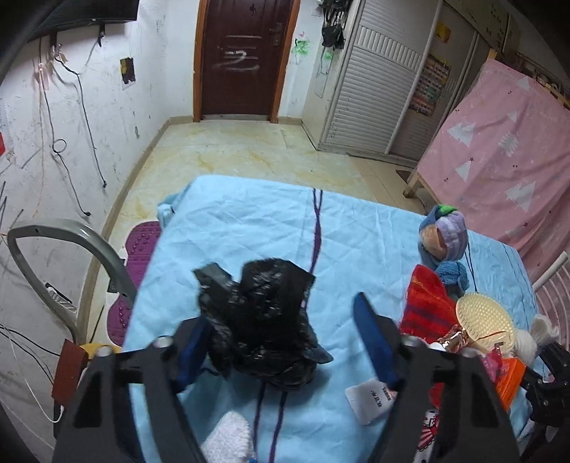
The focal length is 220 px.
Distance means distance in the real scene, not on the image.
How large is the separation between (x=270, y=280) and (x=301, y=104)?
2.473m

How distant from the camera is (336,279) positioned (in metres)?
0.157

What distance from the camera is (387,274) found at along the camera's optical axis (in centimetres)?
16.9

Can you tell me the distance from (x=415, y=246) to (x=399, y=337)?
6.00 inches

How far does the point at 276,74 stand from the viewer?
172.5cm

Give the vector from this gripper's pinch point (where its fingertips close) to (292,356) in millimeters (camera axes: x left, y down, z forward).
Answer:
(-3, 17, -40)

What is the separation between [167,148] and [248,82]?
3.460ft

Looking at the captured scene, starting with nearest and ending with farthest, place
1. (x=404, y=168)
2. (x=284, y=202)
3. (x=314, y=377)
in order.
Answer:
(x=314, y=377) < (x=284, y=202) < (x=404, y=168)

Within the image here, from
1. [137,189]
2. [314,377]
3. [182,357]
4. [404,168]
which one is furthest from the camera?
[404,168]

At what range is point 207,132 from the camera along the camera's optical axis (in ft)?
5.897

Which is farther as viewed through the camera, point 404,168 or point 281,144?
point 404,168

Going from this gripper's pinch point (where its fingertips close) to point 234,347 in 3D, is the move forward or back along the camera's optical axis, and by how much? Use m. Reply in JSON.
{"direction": "back", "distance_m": 0.047}

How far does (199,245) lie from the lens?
5.99 inches

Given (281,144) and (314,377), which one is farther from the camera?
(281,144)

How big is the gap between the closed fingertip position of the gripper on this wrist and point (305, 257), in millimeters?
44

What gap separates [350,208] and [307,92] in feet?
7.561

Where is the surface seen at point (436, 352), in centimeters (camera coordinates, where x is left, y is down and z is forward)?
(-6.1, 4.4, 6.5)

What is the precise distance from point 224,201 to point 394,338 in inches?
6.44

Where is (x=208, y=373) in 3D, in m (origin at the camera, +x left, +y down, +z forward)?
(0.043, 0.072, 0.101)

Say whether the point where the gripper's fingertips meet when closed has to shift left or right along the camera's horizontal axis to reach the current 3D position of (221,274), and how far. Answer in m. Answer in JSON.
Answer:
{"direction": "left", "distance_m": 0.028}

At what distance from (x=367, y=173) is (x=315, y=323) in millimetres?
1904

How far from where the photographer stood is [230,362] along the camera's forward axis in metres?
0.087

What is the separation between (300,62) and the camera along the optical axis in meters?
1.630

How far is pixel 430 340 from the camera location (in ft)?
0.370

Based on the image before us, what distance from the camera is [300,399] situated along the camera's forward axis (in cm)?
10.1

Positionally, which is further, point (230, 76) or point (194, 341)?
point (230, 76)

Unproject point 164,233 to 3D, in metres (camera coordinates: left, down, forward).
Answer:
(0.095, -0.007, 0.153)
